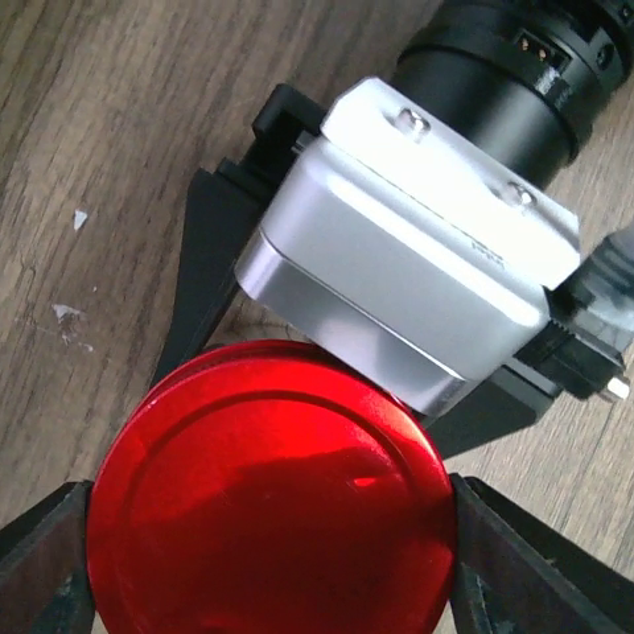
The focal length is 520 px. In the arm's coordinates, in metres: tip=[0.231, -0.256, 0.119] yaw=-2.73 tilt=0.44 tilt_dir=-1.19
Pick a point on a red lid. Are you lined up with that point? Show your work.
Red lid: at (271, 498)
Where the gripper would land: (272, 510)
Offset right in the image ≈ 0.000 m
Offset up in the image ≈ 0.004 m
Image right, in the arm's axes = (cos(yaw), sin(yaw)) = (cos(-2.73), sin(-2.73)) = (-0.916, -0.400)
Image up, in the arm's axes = (-sin(yaw), cos(yaw)) = (0.400, -0.916)
Move = offset right · image right + offset up · image up = 0.000 · (-0.916, -0.400) + 0.004 · (0.400, -0.916) = (0.002, -0.004) m
Goal = tip + move = (0.231, -0.256) + (0.002, -0.004) = (0.233, -0.260) m
Length of the move = √(0.002² + (-0.004)²) = 0.004 m
Lined up (within 0.02 m)? 0.004 < 0.02, so yes
